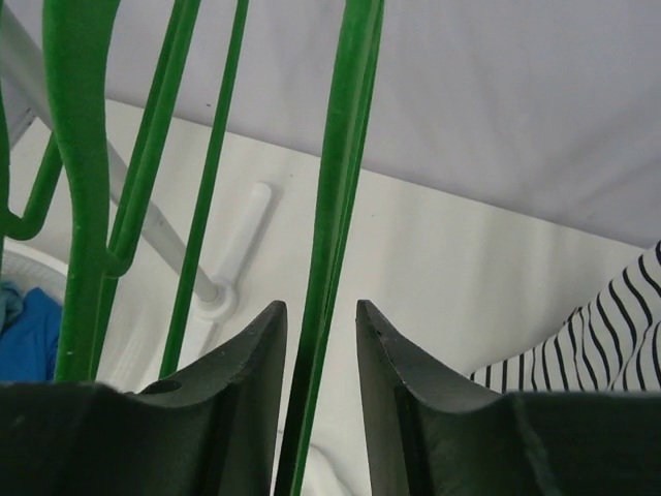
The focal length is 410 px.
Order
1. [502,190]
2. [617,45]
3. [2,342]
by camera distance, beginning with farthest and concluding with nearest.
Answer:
[502,190]
[2,342]
[617,45]

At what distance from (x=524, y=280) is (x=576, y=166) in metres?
0.17

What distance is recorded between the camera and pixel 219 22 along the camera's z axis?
1.574 feet

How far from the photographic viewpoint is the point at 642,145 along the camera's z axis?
45.1 centimetres

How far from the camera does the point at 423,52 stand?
1.420ft

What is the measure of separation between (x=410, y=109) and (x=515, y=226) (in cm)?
24.6

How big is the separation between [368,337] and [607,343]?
39.3 cm

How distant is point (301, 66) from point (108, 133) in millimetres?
354

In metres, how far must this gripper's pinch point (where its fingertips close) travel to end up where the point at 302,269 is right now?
0.42

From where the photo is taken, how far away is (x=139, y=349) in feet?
1.71

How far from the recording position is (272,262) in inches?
22.49

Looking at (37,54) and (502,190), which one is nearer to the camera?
(37,54)

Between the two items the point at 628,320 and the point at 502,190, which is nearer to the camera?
the point at 628,320

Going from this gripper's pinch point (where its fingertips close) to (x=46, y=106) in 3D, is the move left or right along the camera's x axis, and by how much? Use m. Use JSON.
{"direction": "left", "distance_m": 0.133}

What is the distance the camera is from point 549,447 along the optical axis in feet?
0.10

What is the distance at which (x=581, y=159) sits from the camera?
1.630ft

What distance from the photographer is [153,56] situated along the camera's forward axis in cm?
56.4

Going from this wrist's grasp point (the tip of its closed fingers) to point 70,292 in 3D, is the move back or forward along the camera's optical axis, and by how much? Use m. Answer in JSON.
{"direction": "back", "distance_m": 0.035}

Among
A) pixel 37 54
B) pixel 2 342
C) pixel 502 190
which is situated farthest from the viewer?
pixel 502 190

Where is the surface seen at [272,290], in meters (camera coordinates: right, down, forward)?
(-0.080, 0.054, 0.556)

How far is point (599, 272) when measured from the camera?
1.906 feet

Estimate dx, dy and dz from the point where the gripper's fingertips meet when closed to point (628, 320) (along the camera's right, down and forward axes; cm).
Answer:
(28.6, 4.5, 23.0)

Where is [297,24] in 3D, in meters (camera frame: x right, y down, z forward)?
(-0.036, -0.255, 0.450)

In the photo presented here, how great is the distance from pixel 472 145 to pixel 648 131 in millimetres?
186

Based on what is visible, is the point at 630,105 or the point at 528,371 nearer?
the point at 630,105

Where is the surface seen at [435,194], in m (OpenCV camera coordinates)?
(0.161, -0.087, 0.622)

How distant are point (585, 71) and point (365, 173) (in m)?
0.31
